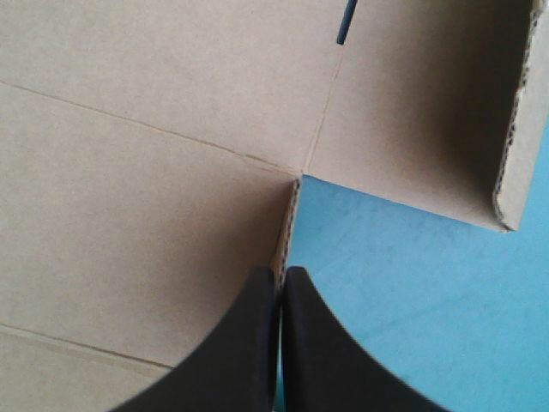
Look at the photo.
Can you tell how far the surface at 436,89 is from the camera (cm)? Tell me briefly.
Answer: Somewhere near 20.2 centimetres.
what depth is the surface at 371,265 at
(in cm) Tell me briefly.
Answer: Maybe 21.2 centimetres.
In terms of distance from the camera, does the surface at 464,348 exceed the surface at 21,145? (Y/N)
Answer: Y
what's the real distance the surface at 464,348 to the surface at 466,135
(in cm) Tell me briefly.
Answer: Close to 11.0 centimetres.
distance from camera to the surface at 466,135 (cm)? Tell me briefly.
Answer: Roughly 20.5 centimetres from the viewpoint.
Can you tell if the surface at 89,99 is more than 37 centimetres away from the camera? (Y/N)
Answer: N
